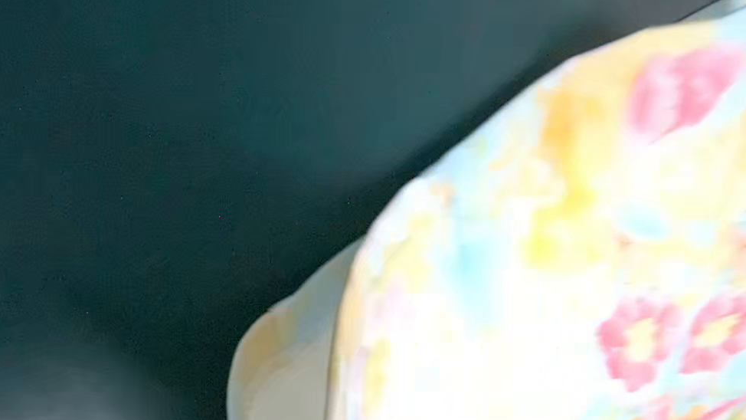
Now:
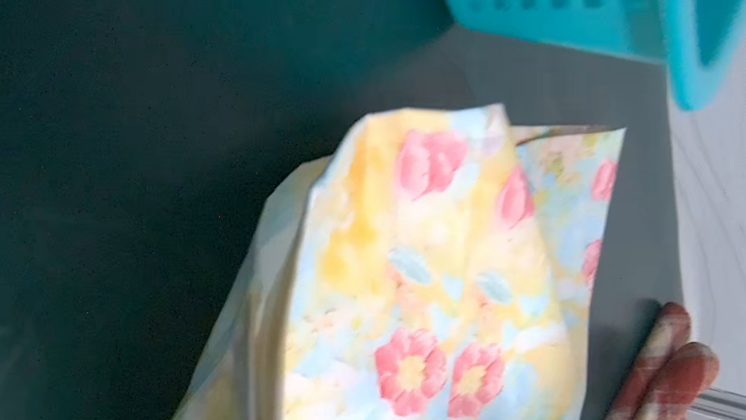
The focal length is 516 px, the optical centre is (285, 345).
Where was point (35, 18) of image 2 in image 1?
out of view
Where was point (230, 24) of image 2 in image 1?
out of view
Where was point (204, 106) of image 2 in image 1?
out of view
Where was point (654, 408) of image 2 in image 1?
out of view
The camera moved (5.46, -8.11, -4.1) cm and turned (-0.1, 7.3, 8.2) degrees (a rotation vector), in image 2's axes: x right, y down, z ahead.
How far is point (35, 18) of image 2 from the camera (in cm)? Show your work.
Match in image 1: out of view, so can't triangulate
Estimated depth: about 13.9 cm
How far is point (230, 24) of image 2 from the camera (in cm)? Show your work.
Match in image 1: out of view, so can't triangulate
Estimated depth: about 17.6 cm
